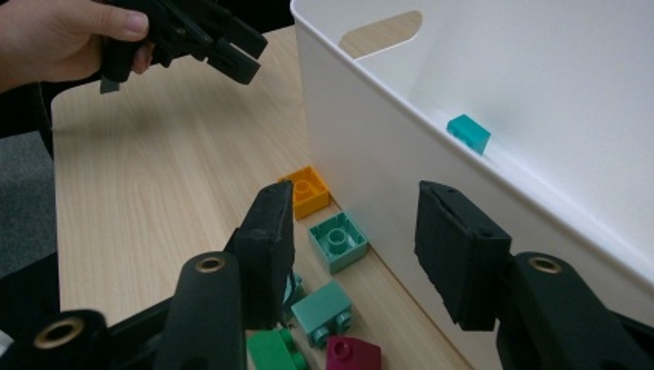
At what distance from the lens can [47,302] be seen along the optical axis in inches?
11.78

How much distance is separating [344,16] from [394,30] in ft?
0.942

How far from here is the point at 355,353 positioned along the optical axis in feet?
0.594

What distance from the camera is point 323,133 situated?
8.82 inches

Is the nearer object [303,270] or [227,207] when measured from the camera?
[303,270]

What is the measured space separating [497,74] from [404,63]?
0.078 m

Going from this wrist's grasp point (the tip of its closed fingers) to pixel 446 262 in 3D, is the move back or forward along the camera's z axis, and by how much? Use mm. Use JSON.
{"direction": "back", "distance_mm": 32}

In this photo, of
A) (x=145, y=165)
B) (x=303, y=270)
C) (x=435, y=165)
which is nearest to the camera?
(x=435, y=165)

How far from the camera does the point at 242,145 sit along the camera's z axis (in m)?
0.333

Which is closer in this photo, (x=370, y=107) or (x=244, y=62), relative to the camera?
(x=370, y=107)

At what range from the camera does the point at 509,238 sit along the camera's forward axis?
69 mm

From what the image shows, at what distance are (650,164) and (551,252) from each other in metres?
0.189

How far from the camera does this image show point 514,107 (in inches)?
11.15

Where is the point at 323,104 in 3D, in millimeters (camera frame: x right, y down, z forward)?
(-2, -48, 201)

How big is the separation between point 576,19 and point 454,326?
0.708 ft

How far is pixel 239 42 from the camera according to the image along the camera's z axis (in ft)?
1.092

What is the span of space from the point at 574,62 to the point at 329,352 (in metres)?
0.253

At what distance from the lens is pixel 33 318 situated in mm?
290

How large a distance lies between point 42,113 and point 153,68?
0.137 metres

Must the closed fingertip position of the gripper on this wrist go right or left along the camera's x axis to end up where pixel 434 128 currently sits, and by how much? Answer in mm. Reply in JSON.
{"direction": "right", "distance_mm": 30}

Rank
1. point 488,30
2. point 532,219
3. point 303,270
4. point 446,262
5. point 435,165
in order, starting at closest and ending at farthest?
point 446,262 → point 532,219 → point 435,165 → point 303,270 → point 488,30

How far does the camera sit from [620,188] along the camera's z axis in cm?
23.8

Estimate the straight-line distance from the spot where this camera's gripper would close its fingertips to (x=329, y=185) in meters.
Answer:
0.152

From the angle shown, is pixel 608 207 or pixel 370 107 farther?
pixel 608 207

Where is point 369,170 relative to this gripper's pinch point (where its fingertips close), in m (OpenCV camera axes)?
(0.015, -0.014, 0.074)

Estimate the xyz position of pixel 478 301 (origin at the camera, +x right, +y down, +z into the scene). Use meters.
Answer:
(0.034, 0.026, 0.073)

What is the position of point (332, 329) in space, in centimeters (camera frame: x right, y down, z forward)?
(0.4, 8.7, 20.0)
